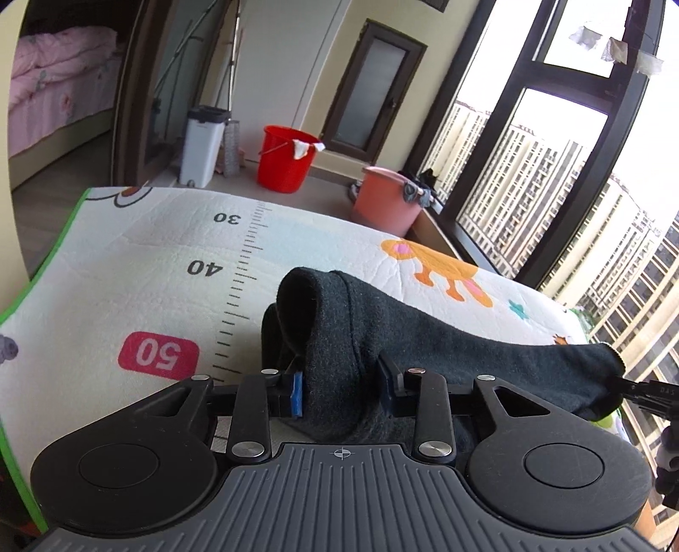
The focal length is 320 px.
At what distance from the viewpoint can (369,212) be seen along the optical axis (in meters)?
1.67

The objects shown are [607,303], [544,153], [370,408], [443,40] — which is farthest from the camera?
[443,40]

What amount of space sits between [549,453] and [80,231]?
19.07 inches

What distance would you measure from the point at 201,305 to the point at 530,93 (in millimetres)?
1732

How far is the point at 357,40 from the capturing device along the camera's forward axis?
5.308 ft

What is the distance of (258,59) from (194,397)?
2.08 metres

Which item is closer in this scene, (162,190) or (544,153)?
(162,190)

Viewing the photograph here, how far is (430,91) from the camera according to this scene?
1.87m

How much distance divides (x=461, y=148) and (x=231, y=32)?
1.59 meters

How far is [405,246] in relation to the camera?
470 millimetres

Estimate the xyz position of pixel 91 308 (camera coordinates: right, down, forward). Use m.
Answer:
(-0.213, 0.025, 0.210)

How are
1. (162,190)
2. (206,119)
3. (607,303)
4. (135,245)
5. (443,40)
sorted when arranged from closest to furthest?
1. (135,245)
2. (162,190)
3. (607,303)
4. (206,119)
5. (443,40)

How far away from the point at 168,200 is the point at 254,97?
67.63 inches

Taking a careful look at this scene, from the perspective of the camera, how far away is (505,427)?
0.06 metres

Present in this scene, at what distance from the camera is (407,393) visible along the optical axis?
98mm

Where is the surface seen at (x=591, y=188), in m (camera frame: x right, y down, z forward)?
(0.883, -0.321, 0.822)

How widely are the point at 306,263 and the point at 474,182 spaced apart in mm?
1484

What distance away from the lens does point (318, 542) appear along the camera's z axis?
0.127ft

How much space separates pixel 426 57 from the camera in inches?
67.33

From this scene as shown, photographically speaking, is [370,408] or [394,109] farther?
[394,109]

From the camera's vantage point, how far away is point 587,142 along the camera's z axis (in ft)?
2.84

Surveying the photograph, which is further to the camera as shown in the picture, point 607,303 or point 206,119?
point 206,119

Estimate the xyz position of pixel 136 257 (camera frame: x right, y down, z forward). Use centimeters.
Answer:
(-20.9, -2.3, 27.7)
